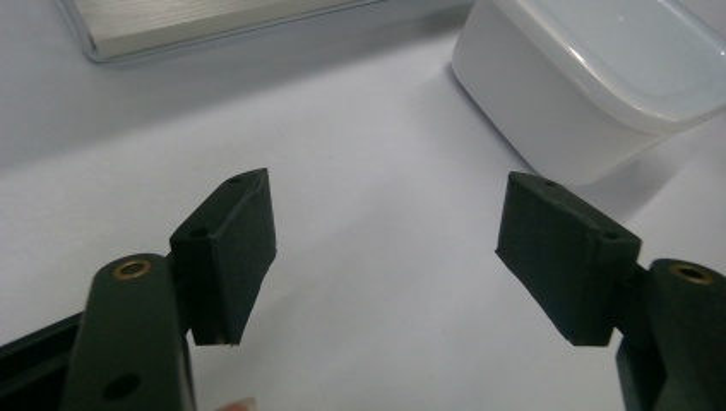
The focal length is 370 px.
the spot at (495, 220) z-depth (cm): 18.8
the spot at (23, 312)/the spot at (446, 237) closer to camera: spot at (23, 312)
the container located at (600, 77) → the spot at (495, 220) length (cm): 7.7
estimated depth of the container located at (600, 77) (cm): 15.3
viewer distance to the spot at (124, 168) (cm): 15.7
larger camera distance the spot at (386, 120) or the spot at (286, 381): spot at (386, 120)
